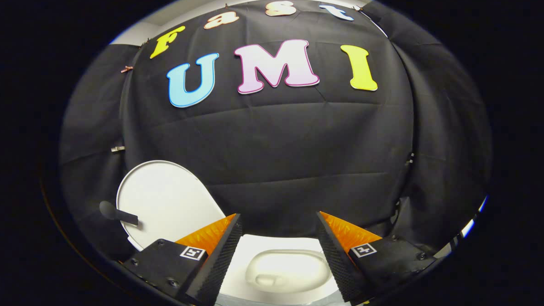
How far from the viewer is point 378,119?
1.940 feet

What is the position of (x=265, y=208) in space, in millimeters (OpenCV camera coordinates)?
(-35, 334, 739)

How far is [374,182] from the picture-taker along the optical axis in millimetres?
670

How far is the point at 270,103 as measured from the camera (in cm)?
61.5

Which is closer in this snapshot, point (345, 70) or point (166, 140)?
point (345, 70)

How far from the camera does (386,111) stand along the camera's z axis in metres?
0.573

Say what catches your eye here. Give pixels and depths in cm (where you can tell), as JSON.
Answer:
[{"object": "wrinkled black cloth wall", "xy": [274, 161], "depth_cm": 67.5}, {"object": "dark spoon-shaped handle", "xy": [117, 212]}, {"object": "toilet lid", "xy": [168, 202]}, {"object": "toilet bowl", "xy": [286, 270]}]

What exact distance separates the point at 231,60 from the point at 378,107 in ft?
2.515

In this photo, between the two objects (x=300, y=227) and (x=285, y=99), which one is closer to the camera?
(x=285, y=99)

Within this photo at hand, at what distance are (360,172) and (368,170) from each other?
0.172ft

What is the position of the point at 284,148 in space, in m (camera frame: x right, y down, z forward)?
(0.053, -0.024, 0.659)

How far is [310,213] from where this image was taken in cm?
73.5

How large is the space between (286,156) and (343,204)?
452 mm

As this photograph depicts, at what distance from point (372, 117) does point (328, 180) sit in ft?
1.403

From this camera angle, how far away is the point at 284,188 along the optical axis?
27.77 inches

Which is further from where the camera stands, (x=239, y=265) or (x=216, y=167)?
(x=216, y=167)

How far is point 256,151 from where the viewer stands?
669mm

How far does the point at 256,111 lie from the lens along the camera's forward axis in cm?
62.8
